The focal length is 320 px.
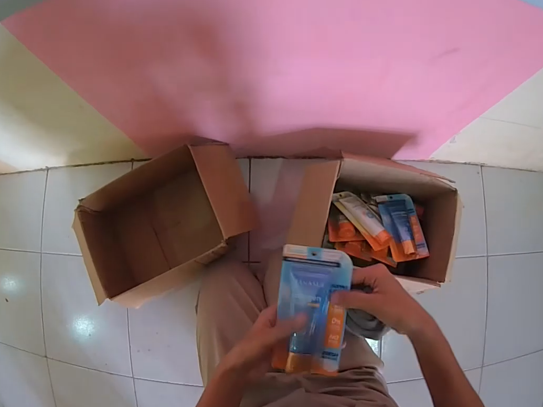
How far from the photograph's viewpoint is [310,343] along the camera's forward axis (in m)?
0.33

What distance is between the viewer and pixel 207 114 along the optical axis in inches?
20.65

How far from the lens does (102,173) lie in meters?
0.76

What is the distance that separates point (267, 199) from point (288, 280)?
402 mm

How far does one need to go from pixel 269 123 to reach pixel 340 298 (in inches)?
13.37

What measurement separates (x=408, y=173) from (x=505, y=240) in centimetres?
43.5

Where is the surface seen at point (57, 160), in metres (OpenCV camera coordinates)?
(-0.586, -0.121, 0.735)

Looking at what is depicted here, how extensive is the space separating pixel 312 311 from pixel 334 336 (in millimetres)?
41

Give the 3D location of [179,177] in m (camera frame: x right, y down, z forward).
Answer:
(-0.217, -0.061, 0.742)

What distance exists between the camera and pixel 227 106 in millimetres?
503

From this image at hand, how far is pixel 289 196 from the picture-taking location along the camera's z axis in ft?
2.46

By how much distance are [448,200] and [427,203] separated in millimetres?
98

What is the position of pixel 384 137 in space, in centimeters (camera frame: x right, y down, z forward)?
(22.6, -13.4, 61.4)

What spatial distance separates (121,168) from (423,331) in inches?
29.68

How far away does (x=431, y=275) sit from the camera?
535mm

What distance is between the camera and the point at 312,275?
1.148ft

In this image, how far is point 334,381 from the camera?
1.418 ft

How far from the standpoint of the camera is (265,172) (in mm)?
753
